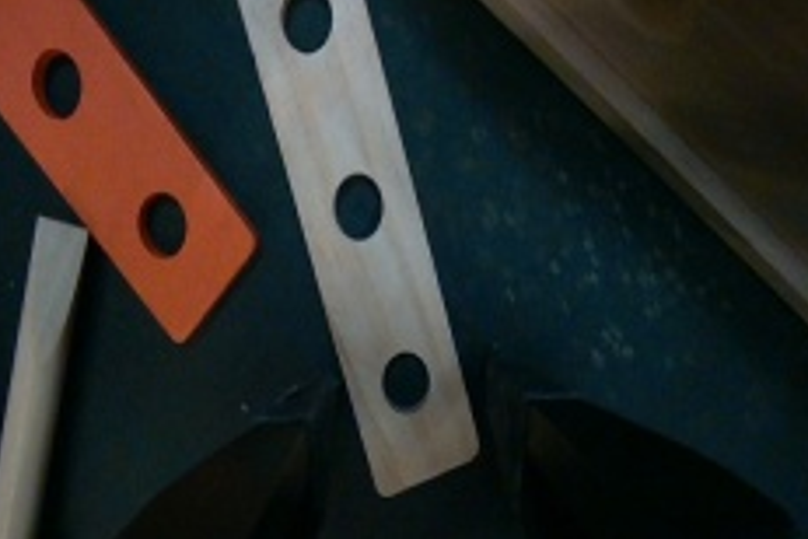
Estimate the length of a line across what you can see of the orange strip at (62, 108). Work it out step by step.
Physical size ≈ 3.0 cm
Edge pixels: (21, 140), (124, 63)
Apparent size = √((124 - 21)² + (140 - 63)²) = 129 px
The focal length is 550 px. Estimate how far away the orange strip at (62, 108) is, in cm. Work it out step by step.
Distance = focal length × physical size / apparent size = 550 × 3.0 / 129 = 12.8 cm
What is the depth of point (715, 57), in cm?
9.2
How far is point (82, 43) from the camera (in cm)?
13.0
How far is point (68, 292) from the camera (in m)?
0.13
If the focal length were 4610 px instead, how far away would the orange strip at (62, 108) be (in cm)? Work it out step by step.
Distance = focal length × physical size / apparent size = 4610 × 3.0 / 129 = 107.2 cm
